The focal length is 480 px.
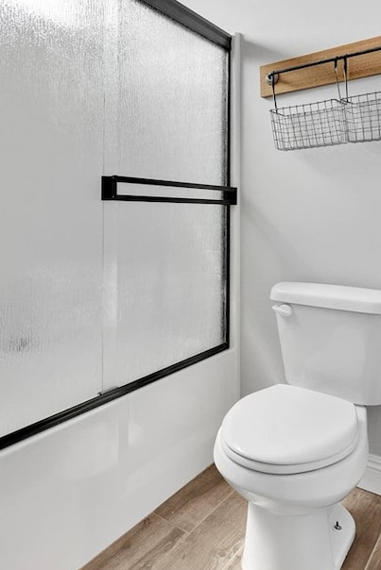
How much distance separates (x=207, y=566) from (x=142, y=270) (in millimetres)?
899

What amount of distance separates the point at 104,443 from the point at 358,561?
2.70 ft

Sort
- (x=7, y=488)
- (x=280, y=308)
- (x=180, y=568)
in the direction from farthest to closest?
(x=280, y=308) > (x=180, y=568) > (x=7, y=488)

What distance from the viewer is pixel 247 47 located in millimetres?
2006

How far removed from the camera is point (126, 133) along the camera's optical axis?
5.04ft

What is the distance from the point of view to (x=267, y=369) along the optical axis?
2.14 meters

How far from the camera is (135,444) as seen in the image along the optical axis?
165cm

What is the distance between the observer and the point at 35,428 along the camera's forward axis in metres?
1.32

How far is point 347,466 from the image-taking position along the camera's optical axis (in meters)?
1.36

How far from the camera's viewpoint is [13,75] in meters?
1.16

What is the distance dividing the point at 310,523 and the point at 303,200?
3.66 feet

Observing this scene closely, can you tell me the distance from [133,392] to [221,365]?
555mm

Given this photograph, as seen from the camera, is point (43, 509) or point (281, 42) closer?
point (43, 509)

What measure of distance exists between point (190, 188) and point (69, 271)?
677mm

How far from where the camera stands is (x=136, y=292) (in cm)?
166

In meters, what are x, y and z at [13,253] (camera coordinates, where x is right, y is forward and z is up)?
(-0.46, 1.22, 0.08)

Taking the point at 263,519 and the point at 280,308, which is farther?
the point at 280,308

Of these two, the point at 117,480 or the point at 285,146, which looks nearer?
the point at 117,480

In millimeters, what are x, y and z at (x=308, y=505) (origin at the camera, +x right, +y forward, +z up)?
(287, 1295, -534)

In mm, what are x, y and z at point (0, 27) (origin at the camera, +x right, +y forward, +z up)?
(-478, 1105, 647)

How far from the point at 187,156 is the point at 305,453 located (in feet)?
3.65

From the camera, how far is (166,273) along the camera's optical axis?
5.89 feet

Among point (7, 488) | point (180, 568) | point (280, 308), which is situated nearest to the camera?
point (7, 488)
